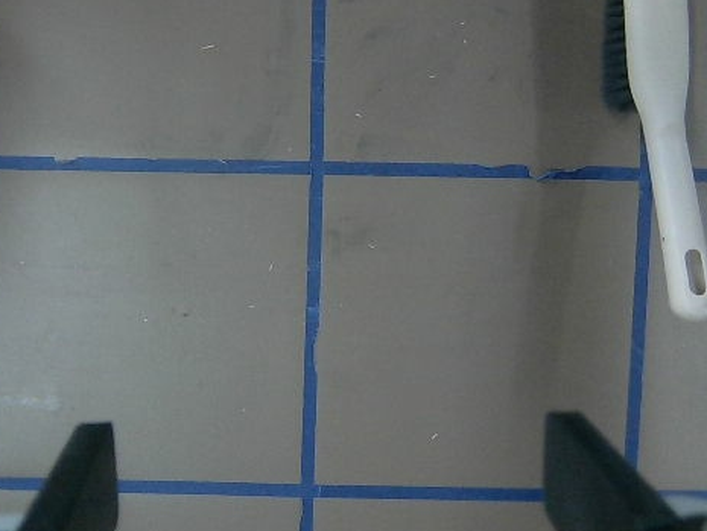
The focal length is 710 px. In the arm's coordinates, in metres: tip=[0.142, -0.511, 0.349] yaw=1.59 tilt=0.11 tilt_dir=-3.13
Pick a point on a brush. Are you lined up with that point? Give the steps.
Brush: at (645, 38)
Going straight down, the gripper lands at: (293, 263)
Gap right in the picture: about 0.226 m
Gap up in the picture: about 0.144 m
Picture right, in the arm's axes = (cos(yaw), sin(yaw)) = (cos(1.59), sin(1.59)) = (-0.019, 1.000)
Picture up, in the arm's axes = (-sin(yaw), cos(yaw)) = (-1.000, -0.019)
Move = gap right * picture right + gap up * picture up = 0.226 * (-0.019, 1.000) + 0.144 * (-1.000, -0.019) = (-0.148, 0.223) m
Goal = tip + move = (0.142, -0.511) + (-0.148, 0.223) = (-0.006, -0.288) m
Length of the move = sqrt((-0.148)^2 + 0.223^2) = 0.268 m
Lined up (within 0.02 m)? 0.268 >= 0.02, so no
